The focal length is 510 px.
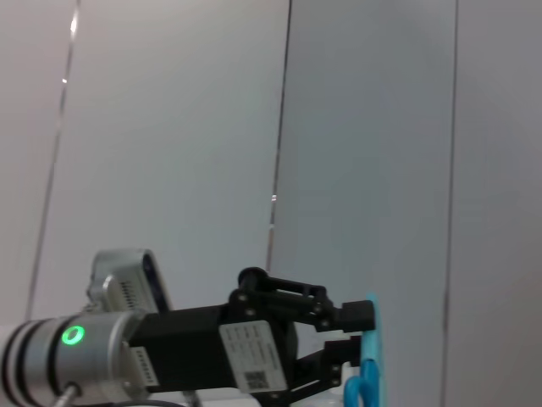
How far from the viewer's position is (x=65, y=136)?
2.567 ft

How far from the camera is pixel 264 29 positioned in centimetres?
100.4

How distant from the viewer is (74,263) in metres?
0.780

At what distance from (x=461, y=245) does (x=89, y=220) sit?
54.2 centimetres

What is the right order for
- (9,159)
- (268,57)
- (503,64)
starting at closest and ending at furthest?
(503,64), (9,159), (268,57)

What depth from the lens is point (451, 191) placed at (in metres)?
0.671

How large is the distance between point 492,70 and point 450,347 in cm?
34.9

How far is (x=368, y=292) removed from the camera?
75.9cm

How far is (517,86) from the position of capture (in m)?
0.619

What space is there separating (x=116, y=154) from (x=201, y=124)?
0.165m

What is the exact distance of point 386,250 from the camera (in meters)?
0.744

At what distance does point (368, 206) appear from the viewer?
30.93 inches

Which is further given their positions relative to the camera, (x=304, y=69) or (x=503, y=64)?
(x=304, y=69)

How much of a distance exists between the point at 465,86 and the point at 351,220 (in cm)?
25.8

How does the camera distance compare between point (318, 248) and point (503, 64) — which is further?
point (318, 248)

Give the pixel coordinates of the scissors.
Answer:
[368,351]

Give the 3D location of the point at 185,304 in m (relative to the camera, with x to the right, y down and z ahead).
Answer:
(-0.156, 0.170, 0.877)

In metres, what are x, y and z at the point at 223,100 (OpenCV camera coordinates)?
(-0.097, -0.192, 0.943)
